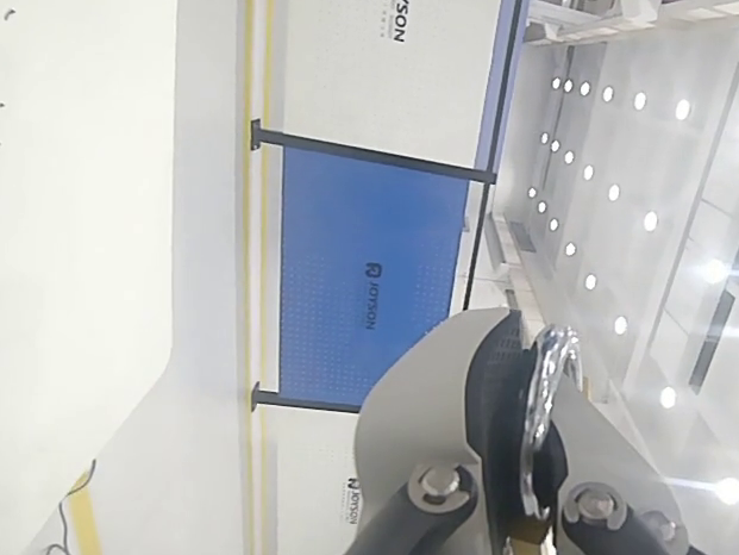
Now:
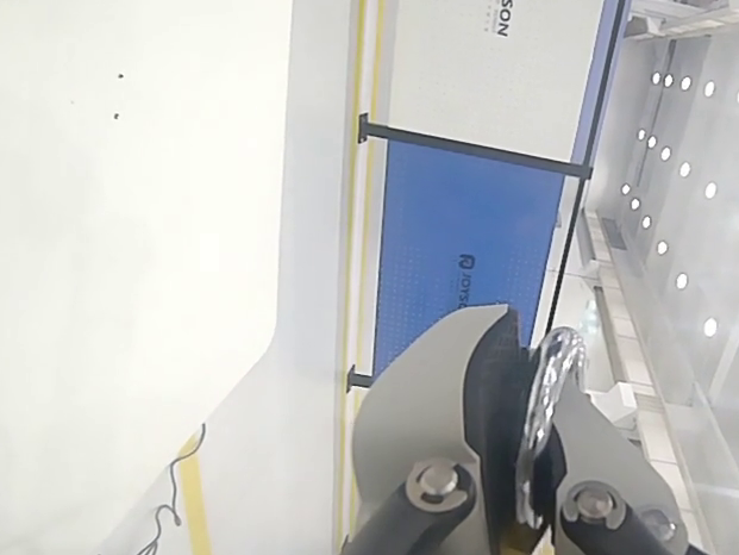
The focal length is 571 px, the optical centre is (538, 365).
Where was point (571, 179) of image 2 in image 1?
[476, 184]
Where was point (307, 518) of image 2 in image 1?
[218, 546]
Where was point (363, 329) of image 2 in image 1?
[266, 344]
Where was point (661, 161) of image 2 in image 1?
[564, 165]
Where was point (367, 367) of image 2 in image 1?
[273, 383]
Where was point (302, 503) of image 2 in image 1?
[212, 530]
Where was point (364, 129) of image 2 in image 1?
[257, 135]
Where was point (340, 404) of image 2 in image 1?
[246, 424]
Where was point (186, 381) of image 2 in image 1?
[80, 408]
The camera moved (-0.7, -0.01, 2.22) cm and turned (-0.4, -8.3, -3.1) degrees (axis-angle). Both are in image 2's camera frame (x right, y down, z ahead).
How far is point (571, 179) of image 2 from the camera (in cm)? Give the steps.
Match in image 1: (476, 184)
Lens distortion: small
Corrected for the turn = (476, 184) rotated by (0.4, 8.3, 3.1) degrees = (569, 179)
Shift in x = 569 - 571 = -2 px, too small to triangulate
Depth by eye: about 286.8 cm
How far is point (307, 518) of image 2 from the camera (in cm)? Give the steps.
Match in image 1: (218, 546)
Lens distortion: too large to triangulate
Depth by eye: about 301.0 cm
